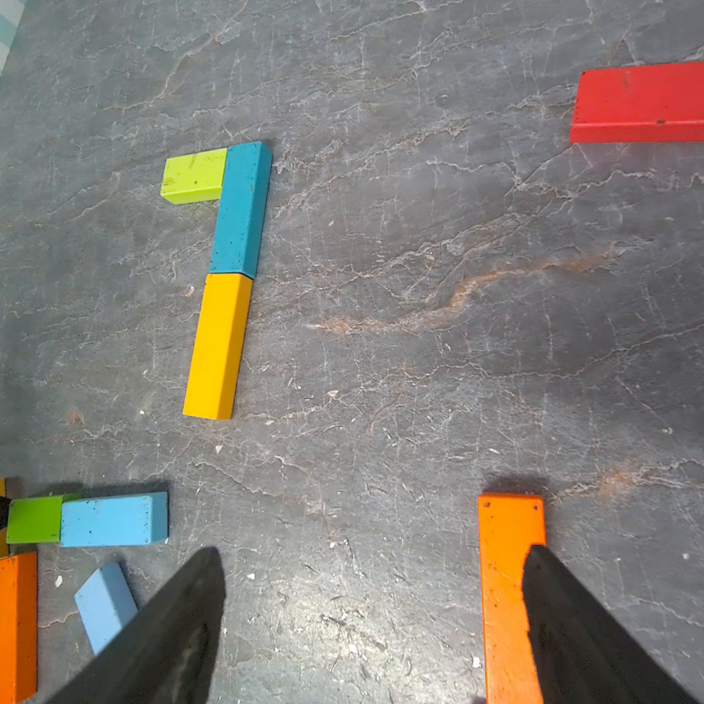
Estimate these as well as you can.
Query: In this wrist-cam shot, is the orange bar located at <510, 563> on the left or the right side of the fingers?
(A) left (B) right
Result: (B) right
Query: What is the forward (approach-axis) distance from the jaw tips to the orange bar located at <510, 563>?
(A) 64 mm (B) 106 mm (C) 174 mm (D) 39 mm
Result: (A) 64 mm
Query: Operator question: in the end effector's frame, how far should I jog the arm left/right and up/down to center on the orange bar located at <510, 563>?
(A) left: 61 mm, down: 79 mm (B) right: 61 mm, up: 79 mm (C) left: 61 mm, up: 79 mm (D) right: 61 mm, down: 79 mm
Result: (D) right: 61 mm, down: 79 mm
